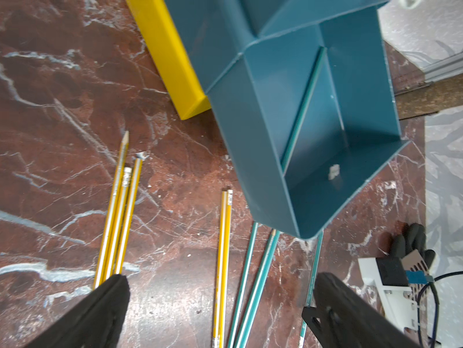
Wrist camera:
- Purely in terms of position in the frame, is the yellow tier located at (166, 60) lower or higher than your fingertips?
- The yellow tier located at (166, 60) is higher in the frame.
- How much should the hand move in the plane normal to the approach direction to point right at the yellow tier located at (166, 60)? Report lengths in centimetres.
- Go 5.4 cm left and 9.5 cm up.
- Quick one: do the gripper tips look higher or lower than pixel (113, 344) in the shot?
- The gripper tips are higher in the shot.
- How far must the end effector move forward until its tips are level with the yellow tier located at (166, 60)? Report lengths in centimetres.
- Around 15.7 cm forward.
